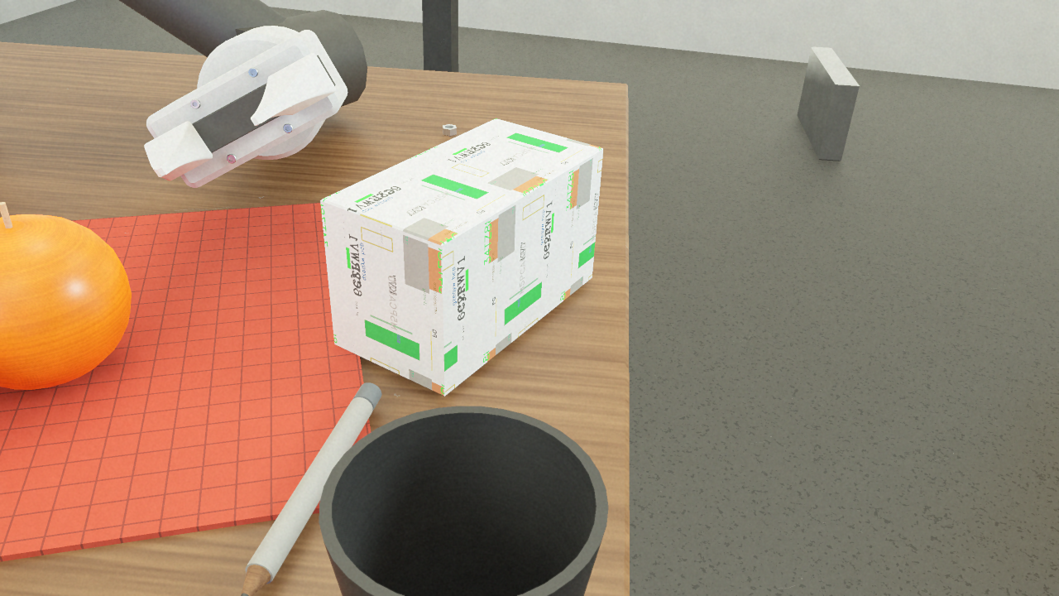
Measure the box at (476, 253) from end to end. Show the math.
True size ≈ 14.1 cm
Edge pixels: (333, 320), (598, 197)
Size in pixels = √((598 - 333)² + (320 - 197)²) = 292 px
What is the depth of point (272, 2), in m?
3.553
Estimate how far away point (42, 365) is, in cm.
33.2
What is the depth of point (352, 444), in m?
0.330
